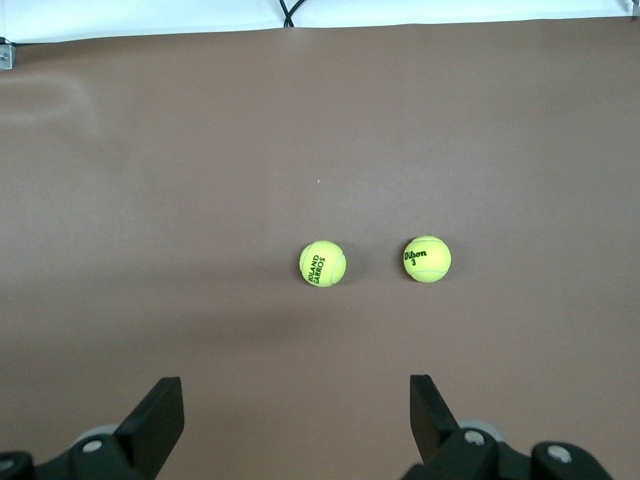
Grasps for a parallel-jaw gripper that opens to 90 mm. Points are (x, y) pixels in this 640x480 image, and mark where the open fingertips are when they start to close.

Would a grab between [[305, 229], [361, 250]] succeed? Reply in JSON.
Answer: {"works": false, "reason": "slips"}

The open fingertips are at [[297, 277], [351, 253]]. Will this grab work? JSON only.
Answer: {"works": true}

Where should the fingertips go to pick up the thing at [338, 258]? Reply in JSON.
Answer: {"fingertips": [[295, 250], [349, 275]]}

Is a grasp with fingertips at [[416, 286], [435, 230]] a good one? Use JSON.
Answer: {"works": true}

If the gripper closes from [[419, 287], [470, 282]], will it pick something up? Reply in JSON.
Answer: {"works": false, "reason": "slips"}

